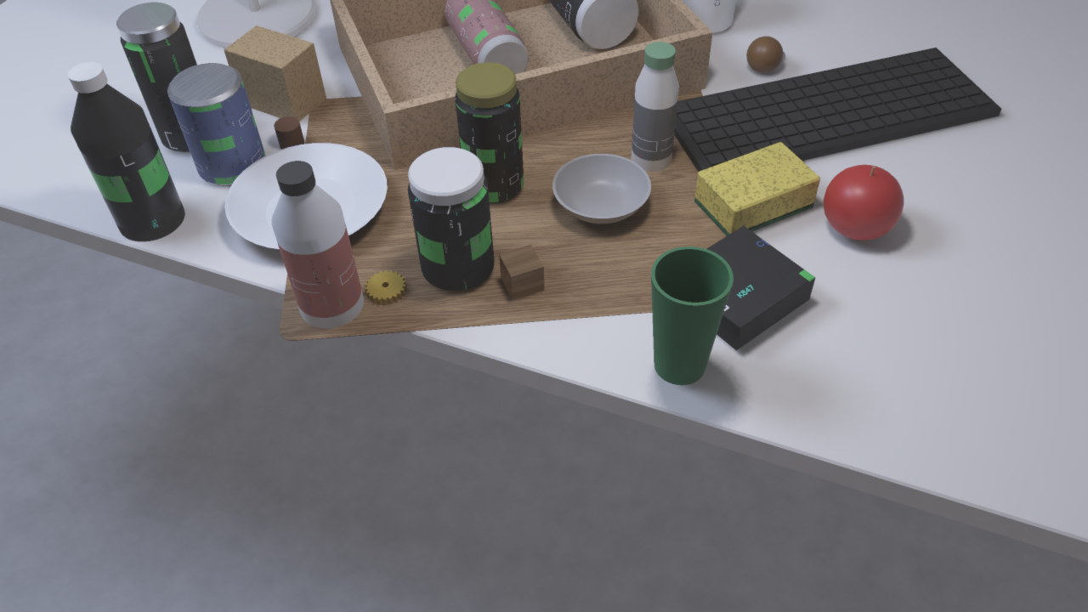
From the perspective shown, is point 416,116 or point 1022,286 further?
point 416,116

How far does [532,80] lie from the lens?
3.290 feet

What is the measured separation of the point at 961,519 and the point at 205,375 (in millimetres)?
1571

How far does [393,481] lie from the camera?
1.751m

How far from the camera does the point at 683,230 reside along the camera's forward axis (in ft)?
3.098

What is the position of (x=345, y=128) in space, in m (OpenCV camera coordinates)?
(-0.227, -0.203, 1.069)

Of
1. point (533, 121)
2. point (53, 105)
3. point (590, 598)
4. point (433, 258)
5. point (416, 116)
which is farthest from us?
point (590, 598)

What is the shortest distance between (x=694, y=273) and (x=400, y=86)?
506mm

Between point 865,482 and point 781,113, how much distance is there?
45.6 centimetres

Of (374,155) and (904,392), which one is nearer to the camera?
(904,392)

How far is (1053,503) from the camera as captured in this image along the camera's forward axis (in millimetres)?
731

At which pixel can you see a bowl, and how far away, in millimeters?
(601, 188), 985 millimeters

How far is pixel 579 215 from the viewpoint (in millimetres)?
924

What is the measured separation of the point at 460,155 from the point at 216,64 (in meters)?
0.318

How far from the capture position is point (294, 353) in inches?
77.36

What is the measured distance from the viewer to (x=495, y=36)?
107.6 cm

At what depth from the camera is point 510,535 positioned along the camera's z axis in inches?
65.83

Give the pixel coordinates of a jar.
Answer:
(451, 218)

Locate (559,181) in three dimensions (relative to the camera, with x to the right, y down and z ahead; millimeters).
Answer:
(16, -129, 965)
